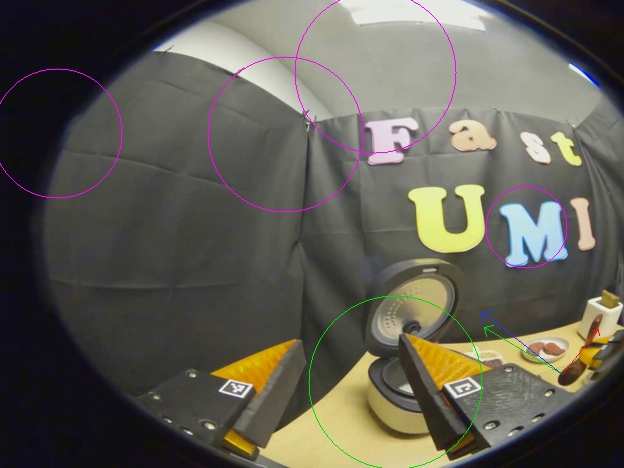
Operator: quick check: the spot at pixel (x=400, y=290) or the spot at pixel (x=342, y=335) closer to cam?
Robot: the spot at pixel (x=400, y=290)
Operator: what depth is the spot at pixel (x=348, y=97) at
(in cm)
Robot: 234.8 centimetres
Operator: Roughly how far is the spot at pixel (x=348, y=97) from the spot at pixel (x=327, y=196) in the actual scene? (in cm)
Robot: 241.4 centimetres
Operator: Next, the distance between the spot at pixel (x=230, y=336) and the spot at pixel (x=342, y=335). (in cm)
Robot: 54.0 centimetres
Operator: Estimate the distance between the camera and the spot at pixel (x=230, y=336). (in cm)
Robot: 66.1 centimetres
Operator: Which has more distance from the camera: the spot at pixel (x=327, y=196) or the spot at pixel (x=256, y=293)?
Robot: the spot at pixel (x=327, y=196)
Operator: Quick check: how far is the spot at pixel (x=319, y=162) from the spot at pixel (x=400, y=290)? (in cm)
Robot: 98.7 centimetres
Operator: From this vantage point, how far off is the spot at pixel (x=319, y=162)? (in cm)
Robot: 114.3 centimetres
